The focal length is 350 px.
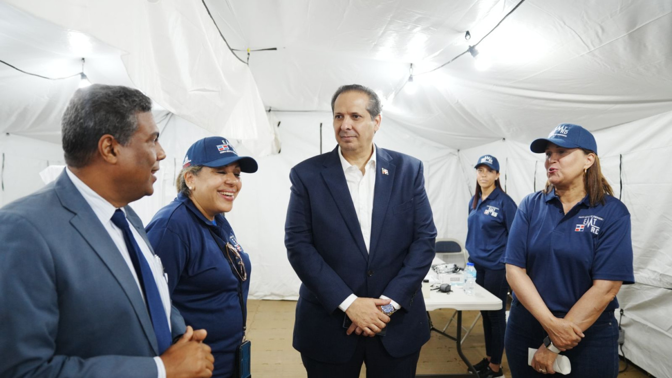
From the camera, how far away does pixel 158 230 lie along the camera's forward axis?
1305 millimetres

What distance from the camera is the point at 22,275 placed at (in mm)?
640

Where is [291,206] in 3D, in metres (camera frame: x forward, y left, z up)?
(1.54, 0.20, -0.08)

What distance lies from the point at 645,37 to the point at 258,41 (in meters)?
2.49

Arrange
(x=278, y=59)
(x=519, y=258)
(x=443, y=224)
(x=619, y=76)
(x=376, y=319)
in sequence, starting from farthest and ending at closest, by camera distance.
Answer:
(x=443, y=224) > (x=278, y=59) > (x=619, y=76) > (x=519, y=258) > (x=376, y=319)

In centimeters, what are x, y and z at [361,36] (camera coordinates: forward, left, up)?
(249, -18, 109)

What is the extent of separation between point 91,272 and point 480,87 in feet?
10.3

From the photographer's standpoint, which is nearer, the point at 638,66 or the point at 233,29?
the point at 638,66

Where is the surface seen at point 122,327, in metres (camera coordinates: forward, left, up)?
(0.77, 0.47, -0.31)

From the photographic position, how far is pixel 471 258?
3492 mm

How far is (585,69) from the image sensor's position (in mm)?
2232

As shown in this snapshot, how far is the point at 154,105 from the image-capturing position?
386 centimetres

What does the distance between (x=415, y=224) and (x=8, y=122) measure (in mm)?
4088

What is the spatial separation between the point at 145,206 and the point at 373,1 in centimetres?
390

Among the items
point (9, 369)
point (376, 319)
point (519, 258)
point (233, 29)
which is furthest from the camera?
point (233, 29)

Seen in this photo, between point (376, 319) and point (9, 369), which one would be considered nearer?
point (9, 369)

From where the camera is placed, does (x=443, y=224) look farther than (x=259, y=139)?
Yes

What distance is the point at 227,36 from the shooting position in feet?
8.93

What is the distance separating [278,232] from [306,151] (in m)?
1.36

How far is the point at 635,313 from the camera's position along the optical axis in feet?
9.71

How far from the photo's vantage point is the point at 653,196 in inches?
105

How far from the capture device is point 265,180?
219 inches

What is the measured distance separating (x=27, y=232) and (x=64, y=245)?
0.07m
